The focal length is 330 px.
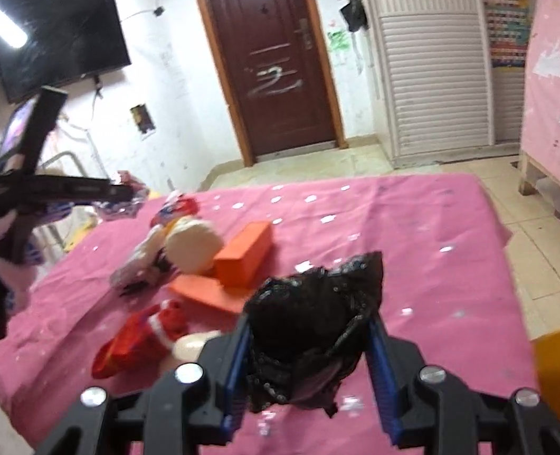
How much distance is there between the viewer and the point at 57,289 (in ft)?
1.181

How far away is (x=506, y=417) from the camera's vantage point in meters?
0.056

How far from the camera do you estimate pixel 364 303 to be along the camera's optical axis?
0.109 meters

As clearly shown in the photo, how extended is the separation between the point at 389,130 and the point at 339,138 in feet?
2.299

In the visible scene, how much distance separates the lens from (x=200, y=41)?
228.0 cm

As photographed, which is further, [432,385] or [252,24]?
[252,24]

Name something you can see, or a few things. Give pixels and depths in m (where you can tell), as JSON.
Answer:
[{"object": "flat television", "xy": [56, 38]}, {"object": "dark wooden door", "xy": [275, 57], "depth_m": 2.370}, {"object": "white louvred wardrobe", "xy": [430, 46], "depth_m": 1.596}, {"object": "desk", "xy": [409, 242], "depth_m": 0.267}, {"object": "black bag", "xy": [315, 320], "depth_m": 0.104}]

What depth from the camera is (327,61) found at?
89.45 inches

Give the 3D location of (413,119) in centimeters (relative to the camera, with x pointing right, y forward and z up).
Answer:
(84.0, 187.4, 70.3)

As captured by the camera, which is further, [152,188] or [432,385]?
[152,188]

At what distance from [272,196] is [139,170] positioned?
1.604 m

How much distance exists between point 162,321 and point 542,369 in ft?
1.294

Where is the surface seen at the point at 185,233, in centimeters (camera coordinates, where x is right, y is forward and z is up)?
(-8.5, 28.3, -0.5)

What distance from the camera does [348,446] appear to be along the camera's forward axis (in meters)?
0.139

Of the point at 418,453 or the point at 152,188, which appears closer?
the point at 418,453

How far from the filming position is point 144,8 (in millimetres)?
1800

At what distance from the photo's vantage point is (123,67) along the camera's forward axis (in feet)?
5.061

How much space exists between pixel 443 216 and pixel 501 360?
0.165 meters
